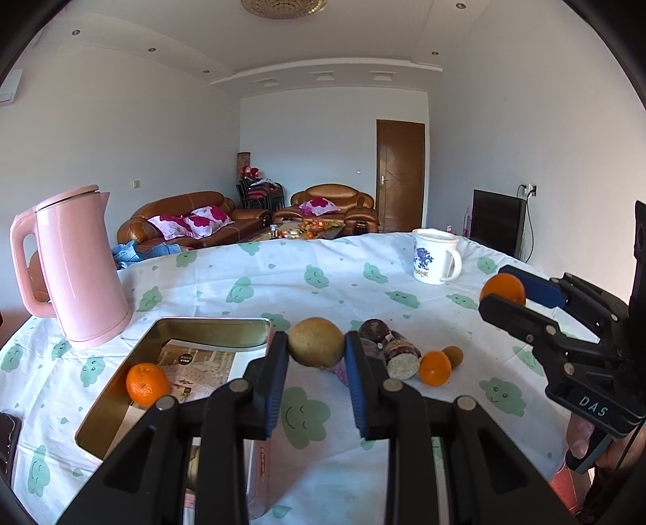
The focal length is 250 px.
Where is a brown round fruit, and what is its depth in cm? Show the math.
Pixel: (315, 342)
Endpoints: (288, 342), (343, 342)
Span in pixels = 343 − 288 = 55 px
Real span ≈ 2.5 cm
Distance from the camera = focal length × real span ÷ span in pixels = 250 × 2.5 ÷ 55 = 11.4 cm
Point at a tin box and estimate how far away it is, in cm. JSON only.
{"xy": [121, 398], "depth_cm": 16.0}
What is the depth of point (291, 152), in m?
4.106
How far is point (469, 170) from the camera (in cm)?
222.0
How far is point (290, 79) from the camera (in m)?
3.195
